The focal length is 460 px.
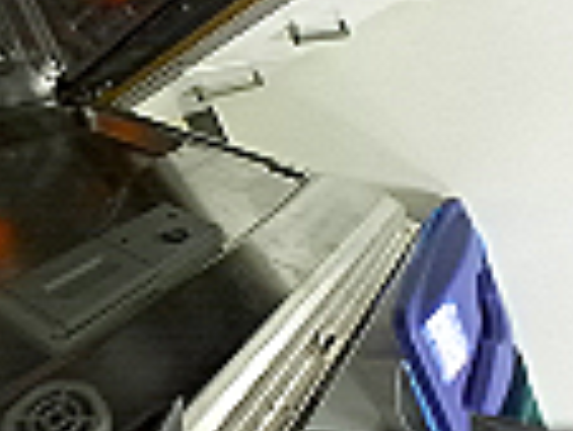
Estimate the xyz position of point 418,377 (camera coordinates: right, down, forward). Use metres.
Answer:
(0.194, 0.241, 0.701)

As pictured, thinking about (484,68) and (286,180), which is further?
(484,68)

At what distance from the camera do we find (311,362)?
364 mm

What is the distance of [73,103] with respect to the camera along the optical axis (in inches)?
31.16

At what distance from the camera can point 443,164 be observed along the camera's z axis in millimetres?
1063

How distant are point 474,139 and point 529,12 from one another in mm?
250

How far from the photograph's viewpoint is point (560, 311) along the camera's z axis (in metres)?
1.079

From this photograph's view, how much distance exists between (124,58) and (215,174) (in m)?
0.287

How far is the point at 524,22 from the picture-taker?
92.4 cm

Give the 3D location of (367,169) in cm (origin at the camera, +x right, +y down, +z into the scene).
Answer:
(19.2, -11.0, 113.6)

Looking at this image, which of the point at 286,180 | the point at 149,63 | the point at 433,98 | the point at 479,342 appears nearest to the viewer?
the point at 286,180

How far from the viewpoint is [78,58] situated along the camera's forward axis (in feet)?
2.561

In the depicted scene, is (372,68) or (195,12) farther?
(372,68)

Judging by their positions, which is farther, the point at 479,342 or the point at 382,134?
the point at 382,134

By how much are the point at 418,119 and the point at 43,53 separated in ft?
2.516

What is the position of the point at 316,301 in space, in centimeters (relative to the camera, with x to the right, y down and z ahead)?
(2.4, 7.1, 38.3)

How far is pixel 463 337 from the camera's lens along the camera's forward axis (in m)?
0.782

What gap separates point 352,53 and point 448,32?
0.650 feet

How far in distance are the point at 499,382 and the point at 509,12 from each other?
2.261 feet

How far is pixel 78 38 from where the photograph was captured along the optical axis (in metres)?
0.764

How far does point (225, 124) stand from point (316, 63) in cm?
30.2

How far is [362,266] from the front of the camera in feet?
1.513

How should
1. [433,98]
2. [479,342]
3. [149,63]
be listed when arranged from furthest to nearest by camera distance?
[433,98] > [479,342] > [149,63]
